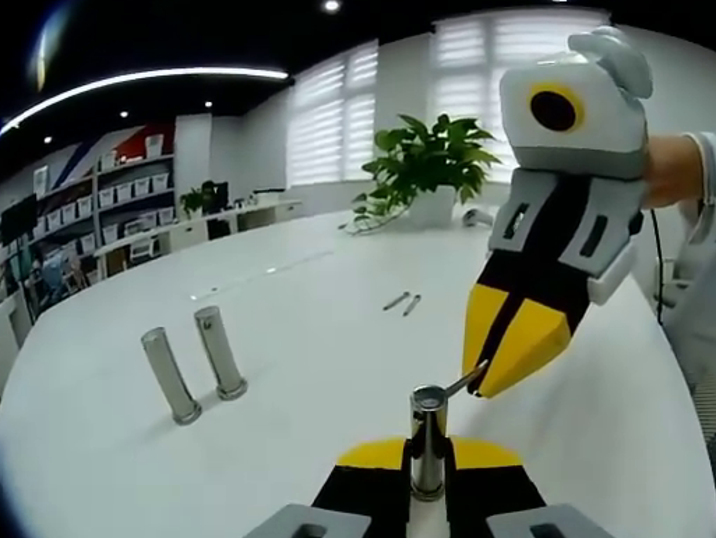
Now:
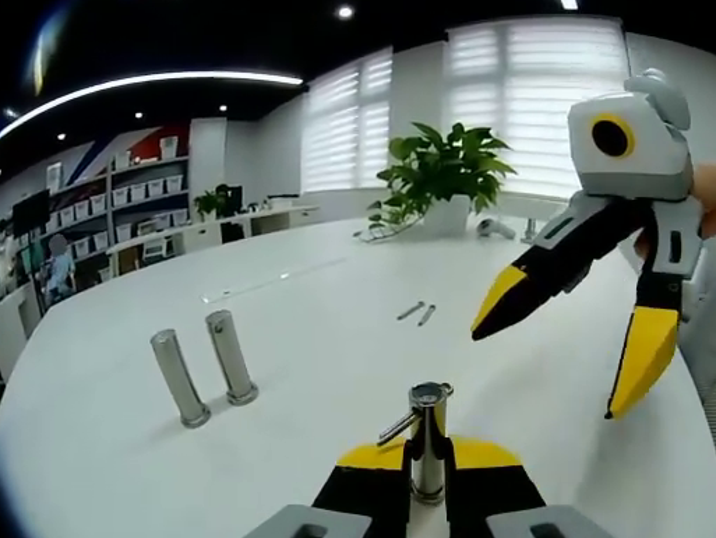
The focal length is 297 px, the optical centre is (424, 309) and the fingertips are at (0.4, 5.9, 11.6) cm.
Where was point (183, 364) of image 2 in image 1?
[174, 362]
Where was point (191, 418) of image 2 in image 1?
[183, 415]
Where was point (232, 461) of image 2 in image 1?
[224, 455]
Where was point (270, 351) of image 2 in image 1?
[258, 345]
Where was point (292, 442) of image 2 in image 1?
[282, 434]
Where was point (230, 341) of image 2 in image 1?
[219, 337]
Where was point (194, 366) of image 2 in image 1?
[184, 363]
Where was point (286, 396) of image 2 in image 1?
[275, 388]
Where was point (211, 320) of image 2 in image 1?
[200, 316]
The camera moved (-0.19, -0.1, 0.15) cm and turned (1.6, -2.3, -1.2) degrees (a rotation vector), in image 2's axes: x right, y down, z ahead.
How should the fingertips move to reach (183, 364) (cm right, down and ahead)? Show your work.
Same point in image 1: (174, 362)
Lens distortion: too large to triangulate
Estimated depth ~ 14.2 cm
Right of the camera ~ -15.5 cm
Down from the camera ~ 3.6 cm
Offset = (right, down, depth) - fingertips = (-15.5, 3.6, 14.2) - (0.4, 5.9, 11.6) = (-15.9, -2.3, 2.6) cm
Is that point where the fingertips would close? no
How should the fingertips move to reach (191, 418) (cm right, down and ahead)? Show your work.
Same point in image 1: (183, 415)
Lens distortion: too large to triangulate
Estimated depth ~ 14.4 cm
Right of the camera ~ -15.7 cm
Down from the camera ~ 7.3 cm
Offset = (right, down, depth) - fingertips = (-15.7, 7.3, 14.4) - (0.4, 5.9, 11.6) = (-16.1, 1.4, 2.8) cm
Is that point where the fingertips would close? no
